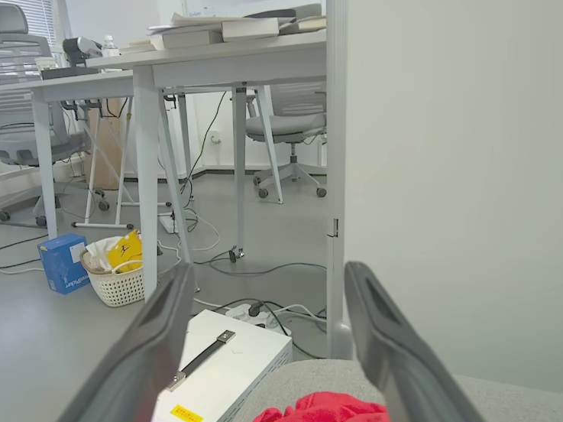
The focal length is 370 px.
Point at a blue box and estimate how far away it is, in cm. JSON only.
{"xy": [59, 251], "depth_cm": 141.8}
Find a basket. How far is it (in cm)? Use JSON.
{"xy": [118, 287], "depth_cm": 133.1}
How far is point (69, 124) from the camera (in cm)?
233.5
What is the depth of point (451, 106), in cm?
49.8
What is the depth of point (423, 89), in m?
0.51
